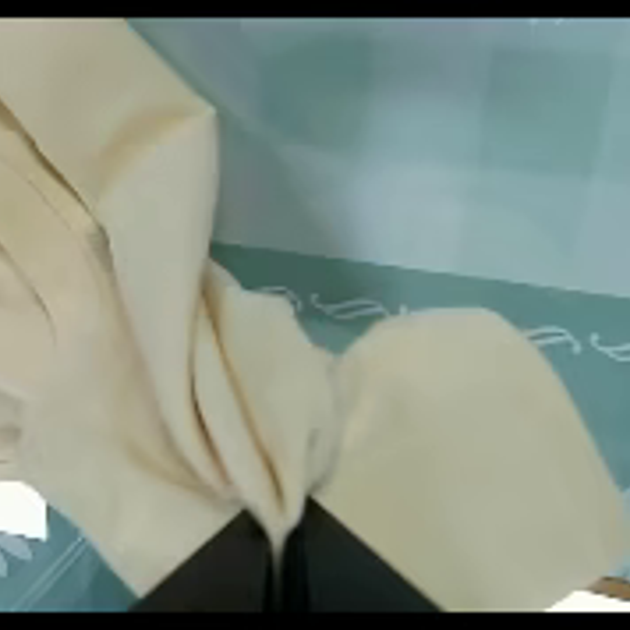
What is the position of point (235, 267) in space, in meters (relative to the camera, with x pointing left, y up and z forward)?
(0.033, 0.019, 0.332)

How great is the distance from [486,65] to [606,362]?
0.386 feet

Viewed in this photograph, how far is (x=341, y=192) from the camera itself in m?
0.32

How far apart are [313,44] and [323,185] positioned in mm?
51

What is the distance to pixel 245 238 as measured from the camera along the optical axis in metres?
0.33

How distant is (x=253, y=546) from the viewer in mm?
156

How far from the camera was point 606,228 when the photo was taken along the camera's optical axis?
0.30 metres

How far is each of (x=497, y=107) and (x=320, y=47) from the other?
0.220ft

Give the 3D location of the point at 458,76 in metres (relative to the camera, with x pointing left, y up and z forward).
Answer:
(-0.050, 0.084, 0.295)

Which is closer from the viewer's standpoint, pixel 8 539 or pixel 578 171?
pixel 578 171

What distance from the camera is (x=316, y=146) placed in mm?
312

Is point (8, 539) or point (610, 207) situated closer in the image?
point (610, 207)

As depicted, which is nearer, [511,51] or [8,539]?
[511,51]

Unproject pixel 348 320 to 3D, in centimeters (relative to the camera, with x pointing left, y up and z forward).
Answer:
(-1.3, -0.2, 32.8)

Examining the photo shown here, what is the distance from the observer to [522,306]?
12.26 inches

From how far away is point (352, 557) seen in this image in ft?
0.50

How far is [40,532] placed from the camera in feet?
1.28

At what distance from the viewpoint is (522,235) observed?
30.5cm

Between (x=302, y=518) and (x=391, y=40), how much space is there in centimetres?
19.0

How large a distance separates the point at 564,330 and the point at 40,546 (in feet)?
0.88

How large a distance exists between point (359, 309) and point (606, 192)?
3.90 inches
